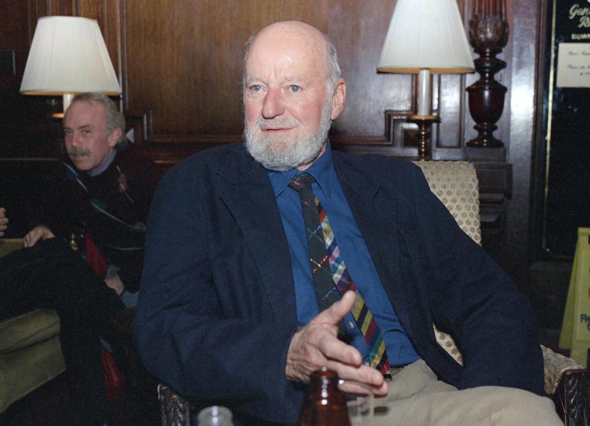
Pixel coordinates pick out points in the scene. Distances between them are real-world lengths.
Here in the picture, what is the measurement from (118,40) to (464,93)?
187cm

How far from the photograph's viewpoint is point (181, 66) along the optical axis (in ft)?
12.0

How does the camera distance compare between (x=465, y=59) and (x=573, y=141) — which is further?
(x=573, y=141)

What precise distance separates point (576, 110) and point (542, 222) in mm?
586

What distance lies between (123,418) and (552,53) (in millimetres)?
2650

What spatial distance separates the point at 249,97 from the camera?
5.79 feet

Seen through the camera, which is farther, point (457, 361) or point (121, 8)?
point (121, 8)

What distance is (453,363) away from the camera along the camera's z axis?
169cm

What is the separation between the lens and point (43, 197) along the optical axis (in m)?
3.24

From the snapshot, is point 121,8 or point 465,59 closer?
point 465,59

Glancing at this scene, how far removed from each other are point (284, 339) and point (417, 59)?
5.86ft

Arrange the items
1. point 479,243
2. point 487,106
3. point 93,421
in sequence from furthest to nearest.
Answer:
1. point 487,106
2. point 93,421
3. point 479,243

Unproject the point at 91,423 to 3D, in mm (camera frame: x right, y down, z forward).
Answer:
(-797, 825, 2662)

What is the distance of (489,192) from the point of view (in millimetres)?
3342

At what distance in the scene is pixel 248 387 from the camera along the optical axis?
1286 millimetres

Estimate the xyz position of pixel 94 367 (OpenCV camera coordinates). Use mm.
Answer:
(-799, 616, 2699)

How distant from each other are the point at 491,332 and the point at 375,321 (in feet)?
0.90

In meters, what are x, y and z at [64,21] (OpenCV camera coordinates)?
(-1.09, -0.91, 3.21)

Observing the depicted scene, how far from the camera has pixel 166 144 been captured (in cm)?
372

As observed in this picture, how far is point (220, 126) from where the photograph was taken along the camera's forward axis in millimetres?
3682

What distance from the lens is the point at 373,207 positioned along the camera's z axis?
1771 millimetres

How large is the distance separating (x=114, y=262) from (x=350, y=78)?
59.9 inches

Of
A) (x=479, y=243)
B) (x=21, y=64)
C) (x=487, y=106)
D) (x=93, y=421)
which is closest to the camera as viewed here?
(x=479, y=243)
